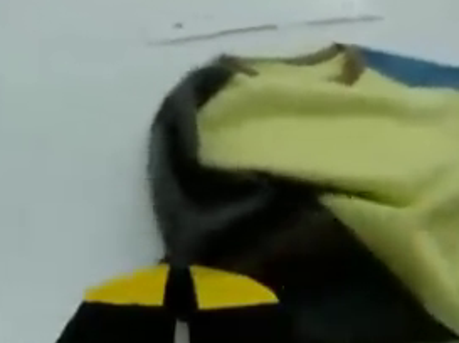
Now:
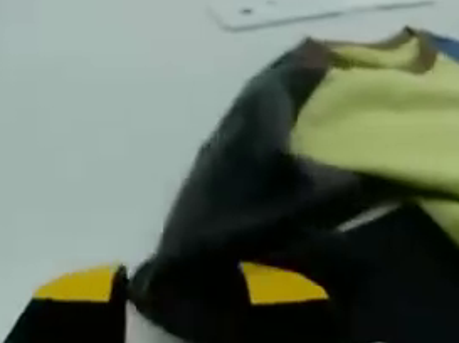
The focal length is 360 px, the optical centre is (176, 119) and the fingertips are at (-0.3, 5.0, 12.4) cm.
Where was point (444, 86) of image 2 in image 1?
[366, 99]
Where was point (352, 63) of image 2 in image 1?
[268, 76]
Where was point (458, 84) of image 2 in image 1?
[380, 98]
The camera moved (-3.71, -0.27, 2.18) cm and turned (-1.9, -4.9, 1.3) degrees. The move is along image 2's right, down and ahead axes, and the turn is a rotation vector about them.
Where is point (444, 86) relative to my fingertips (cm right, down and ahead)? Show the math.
Same point in image 1: (366, 99)
Lens distortion: too large to triangulate
Depth ≈ 21.6 cm
Right of the camera ≈ 20.4 cm
Down from the camera ≈ -2.5 cm
From the fingertips = (right, down, depth) - fingertips = (20.4, -2.5, 21.6) - (-0.3, 5.0, 12.4) = (20.7, -7.5, 9.2) cm
Between the fingers? no
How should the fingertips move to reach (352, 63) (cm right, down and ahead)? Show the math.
Same point in image 1: (268, 76)
Lens distortion: too large to triangulate
Depth ≈ 25.3 cm
Right of the camera ≈ 13.6 cm
Down from the camera ≈ -4.4 cm
From the fingertips = (right, down, depth) - fingertips = (13.6, -4.4, 25.3) - (-0.3, 5.0, 12.4) = (13.9, -9.4, 12.9) cm
Between the fingers? no
